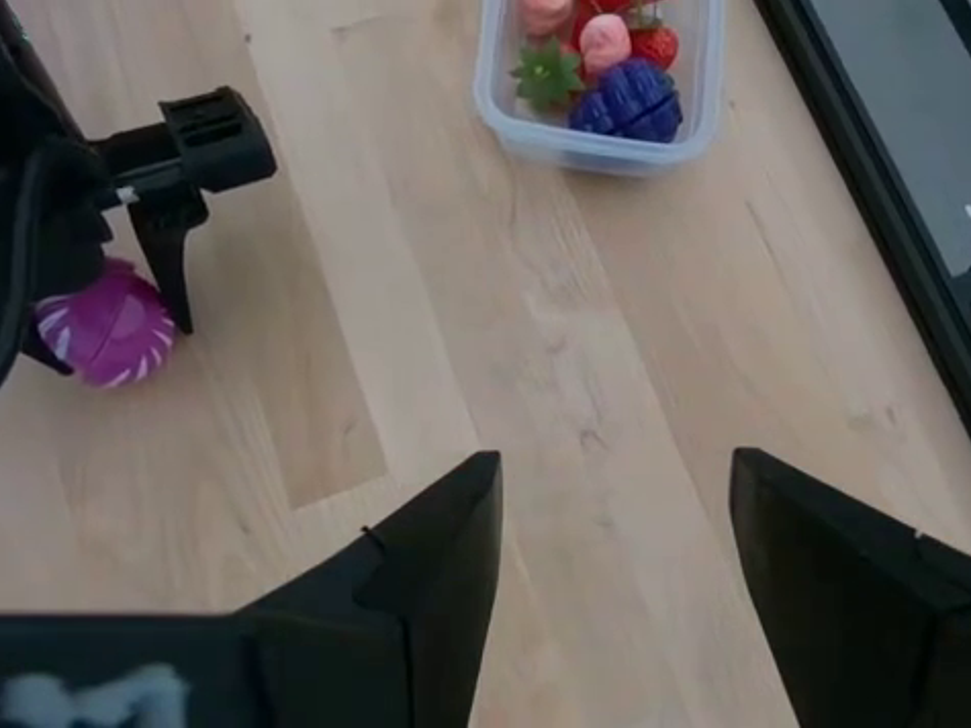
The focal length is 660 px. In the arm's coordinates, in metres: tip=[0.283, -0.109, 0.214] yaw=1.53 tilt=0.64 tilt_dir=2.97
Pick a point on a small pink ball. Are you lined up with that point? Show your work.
Small pink ball: at (604, 35)
Spot straight below the gripper: (529, 523)
Gap right in the picture ≈ 0.032 m
Gap up in the picture ≈ 0.244 m
Picture right, in the arm's axes = (cos(yaw), sin(yaw)) = (cos(1.53), sin(1.53)) = (0.041, 0.999)
Picture up, in the arm's axes = (-sin(yaw), cos(yaw)) = (-0.999, 0.041)
Move = gap right × picture right + gap up × picture up = 0.032 × (0.041, 0.999) + 0.244 × (-0.999, 0.041) = (-0.242, 0.042) m
Target = tip + move = (0.283, -0.109) + (-0.242, 0.042) = (0.041, -0.067) m
Distance to move = √((-0.242)² + 0.042²) = 0.246 m
Lined up (within 0.02 m)? 0.246 ≥ 0.02, so no
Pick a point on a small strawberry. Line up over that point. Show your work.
Small strawberry: at (655, 41)
Spot straight below the gripper: (529, 523)
Gap right in the picture ≈ 0.063 m
Gap up in the picture ≈ 0.259 m
Picture right, in the arm's axes = (cos(yaw), sin(yaw)) = (cos(1.53), sin(1.53)) = (0.041, 0.999)
Picture up, in the arm's axes = (-sin(yaw), cos(yaw)) = (-0.999, 0.041)
Move = gap right × picture right + gap up × picture up = 0.063 × (0.041, 0.999) + 0.259 × (-0.999, 0.041) = (-0.256, 0.074) m
Target = tip + move = (0.283, -0.109) + (-0.256, 0.074) = (0.027, -0.035) m
Distance to move = √((-0.256)² + 0.074²) = 0.266 m
Lined up already (within 0.02 m)? 0.266 ≥ 0.02, so no
